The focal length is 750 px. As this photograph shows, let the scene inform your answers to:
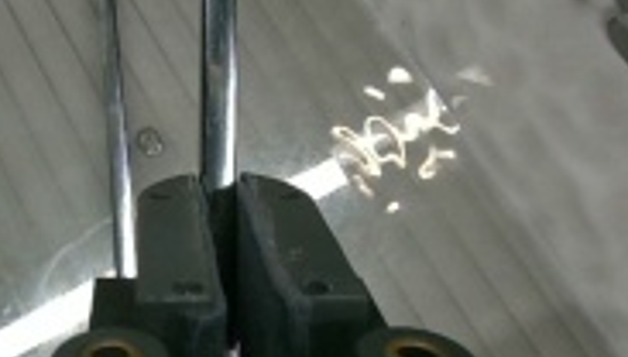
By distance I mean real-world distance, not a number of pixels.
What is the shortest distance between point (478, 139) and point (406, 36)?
0.033m

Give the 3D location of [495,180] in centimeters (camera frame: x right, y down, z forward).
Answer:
(4.4, 0.1, 20.1)

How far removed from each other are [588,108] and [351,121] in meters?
0.057

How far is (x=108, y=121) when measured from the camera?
0.186 metres

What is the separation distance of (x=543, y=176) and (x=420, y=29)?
0.157 feet

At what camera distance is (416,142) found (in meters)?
0.203

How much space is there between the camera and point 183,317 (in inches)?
2.95

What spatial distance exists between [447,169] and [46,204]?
0.336 ft

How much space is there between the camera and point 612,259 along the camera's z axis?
180 mm

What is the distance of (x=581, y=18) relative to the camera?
6.20 inches

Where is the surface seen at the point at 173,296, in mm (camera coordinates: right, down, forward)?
(-15, 12, 76)

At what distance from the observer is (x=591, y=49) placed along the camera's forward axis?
0.521 ft

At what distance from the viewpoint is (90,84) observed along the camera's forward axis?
0.624 feet

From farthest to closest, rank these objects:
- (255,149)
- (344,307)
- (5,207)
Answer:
1. (255,149)
2. (5,207)
3. (344,307)

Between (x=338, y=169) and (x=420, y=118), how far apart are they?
0.090 feet

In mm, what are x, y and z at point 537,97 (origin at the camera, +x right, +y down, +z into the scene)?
(47, -18, 177)

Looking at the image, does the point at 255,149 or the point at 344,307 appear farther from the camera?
the point at 255,149

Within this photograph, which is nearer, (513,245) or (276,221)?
(276,221)

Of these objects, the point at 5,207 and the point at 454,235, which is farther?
the point at 454,235

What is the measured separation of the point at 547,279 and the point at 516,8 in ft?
0.221

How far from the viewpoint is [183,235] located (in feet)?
0.284

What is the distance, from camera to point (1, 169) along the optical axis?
17.6 cm

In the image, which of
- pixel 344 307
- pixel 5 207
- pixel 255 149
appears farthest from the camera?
pixel 255 149
